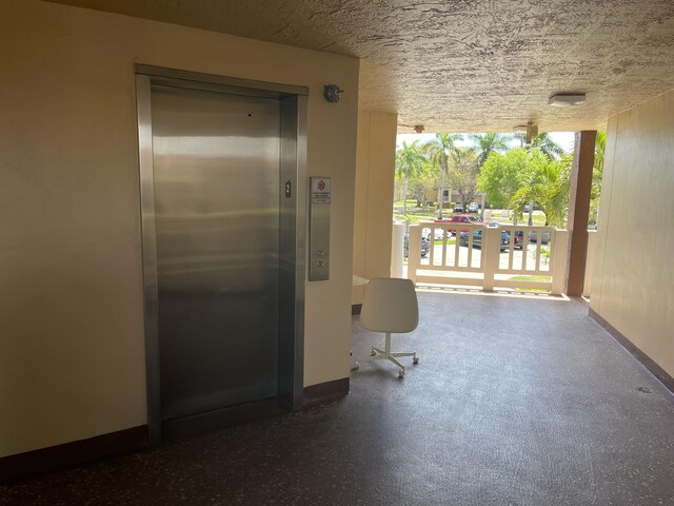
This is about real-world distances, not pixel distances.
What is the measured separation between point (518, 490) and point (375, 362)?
193cm

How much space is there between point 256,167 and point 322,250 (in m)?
0.72

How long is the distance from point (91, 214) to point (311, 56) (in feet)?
5.45

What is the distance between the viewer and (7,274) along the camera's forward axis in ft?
7.54

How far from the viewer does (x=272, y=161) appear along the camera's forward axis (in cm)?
314

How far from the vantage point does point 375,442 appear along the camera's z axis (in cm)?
285

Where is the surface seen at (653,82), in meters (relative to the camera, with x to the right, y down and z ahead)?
(2.55, -1.37, 3.73)

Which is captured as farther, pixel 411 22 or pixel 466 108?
pixel 466 108

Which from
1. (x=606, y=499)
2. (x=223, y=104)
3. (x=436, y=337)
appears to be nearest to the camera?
(x=606, y=499)

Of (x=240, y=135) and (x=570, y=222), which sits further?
(x=570, y=222)

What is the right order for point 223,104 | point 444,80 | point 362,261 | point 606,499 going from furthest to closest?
point 362,261 → point 444,80 → point 223,104 → point 606,499

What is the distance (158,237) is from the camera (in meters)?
2.82

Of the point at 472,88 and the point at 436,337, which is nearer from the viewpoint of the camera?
the point at 472,88

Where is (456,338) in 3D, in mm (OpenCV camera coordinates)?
(1258, 903, 4863)

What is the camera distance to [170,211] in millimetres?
2830

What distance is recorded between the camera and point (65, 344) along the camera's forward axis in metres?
2.48

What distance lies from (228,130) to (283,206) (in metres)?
0.61

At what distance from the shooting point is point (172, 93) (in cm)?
276

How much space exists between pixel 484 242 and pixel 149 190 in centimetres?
559

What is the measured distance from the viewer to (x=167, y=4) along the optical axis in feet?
7.38

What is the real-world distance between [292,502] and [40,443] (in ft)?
4.56

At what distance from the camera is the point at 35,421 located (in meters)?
2.45

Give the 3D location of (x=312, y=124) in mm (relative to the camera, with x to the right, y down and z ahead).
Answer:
(-164, -849, 3066)
